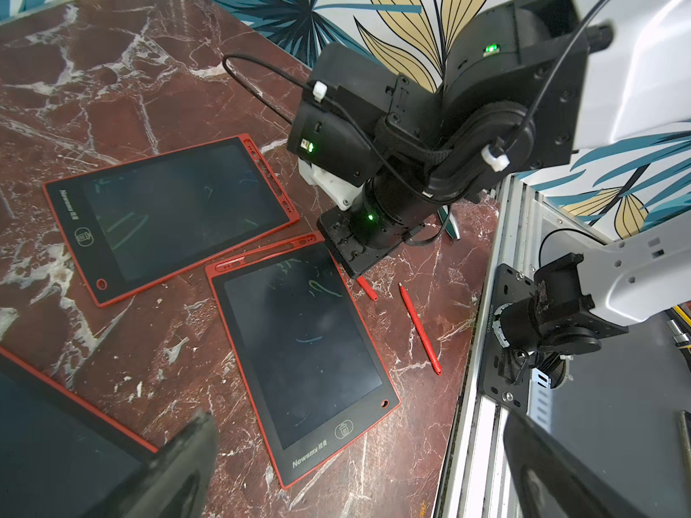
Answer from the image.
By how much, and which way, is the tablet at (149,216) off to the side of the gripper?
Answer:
Left 23.3 cm
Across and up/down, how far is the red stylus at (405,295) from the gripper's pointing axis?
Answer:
Right 6.2 cm; down 13.2 cm
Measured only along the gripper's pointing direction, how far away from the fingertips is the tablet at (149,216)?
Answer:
24.4 cm
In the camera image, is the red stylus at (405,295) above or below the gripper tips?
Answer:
Above
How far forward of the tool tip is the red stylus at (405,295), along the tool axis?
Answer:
26.6 cm
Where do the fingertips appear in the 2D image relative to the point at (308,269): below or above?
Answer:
Below
